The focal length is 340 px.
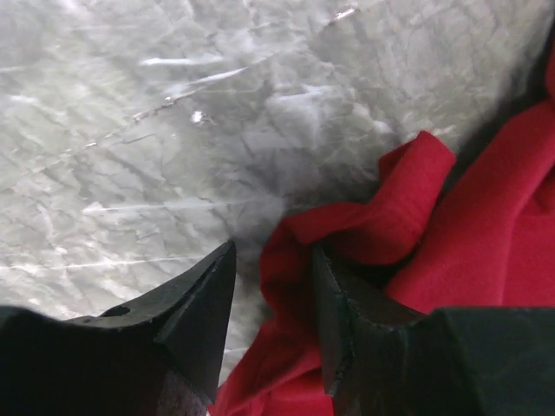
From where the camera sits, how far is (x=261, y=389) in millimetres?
135

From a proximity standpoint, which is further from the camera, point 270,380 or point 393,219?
point 270,380

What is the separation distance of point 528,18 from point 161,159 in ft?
0.428

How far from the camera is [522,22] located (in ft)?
0.356

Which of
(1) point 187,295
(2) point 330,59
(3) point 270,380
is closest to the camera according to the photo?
(1) point 187,295

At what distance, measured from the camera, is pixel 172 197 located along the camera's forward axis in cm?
13.2

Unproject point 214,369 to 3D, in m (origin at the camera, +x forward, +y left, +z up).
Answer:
(0.106, 0.022, -0.051)

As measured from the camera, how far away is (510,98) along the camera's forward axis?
4.86 inches

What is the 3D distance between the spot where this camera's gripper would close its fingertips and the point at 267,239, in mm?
4

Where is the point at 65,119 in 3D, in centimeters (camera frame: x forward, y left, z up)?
(11.0, 7.1, 2.8)

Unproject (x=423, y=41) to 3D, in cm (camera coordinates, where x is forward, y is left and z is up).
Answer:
(10.8, -4.5, 5.3)

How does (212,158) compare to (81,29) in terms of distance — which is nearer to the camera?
(81,29)

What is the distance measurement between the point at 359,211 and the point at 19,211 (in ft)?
0.415

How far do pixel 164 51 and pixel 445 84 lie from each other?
0.094 m

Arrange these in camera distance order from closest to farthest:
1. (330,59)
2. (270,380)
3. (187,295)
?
(187,295)
(330,59)
(270,380)

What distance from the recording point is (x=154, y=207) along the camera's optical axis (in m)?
0.134

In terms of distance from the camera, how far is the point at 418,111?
12.3 cm

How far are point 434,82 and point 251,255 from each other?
100 mm

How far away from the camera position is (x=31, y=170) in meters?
0.119

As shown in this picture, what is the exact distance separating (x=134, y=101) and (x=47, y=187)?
49 millimetres

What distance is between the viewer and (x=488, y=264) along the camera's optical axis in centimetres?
11.6

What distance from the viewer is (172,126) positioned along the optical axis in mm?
115

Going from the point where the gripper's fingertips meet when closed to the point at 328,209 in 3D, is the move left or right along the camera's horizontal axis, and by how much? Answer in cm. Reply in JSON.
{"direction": "right", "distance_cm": 2.2}

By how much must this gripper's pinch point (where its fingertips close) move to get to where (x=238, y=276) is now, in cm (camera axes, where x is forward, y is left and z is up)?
(1.2, 1.7, -1.5)

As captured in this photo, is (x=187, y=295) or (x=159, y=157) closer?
(x=187, y=295)

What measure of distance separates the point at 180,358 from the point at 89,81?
8.6 centimetres

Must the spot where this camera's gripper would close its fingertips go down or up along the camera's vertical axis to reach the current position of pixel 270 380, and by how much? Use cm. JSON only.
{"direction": "down", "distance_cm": 5.1}
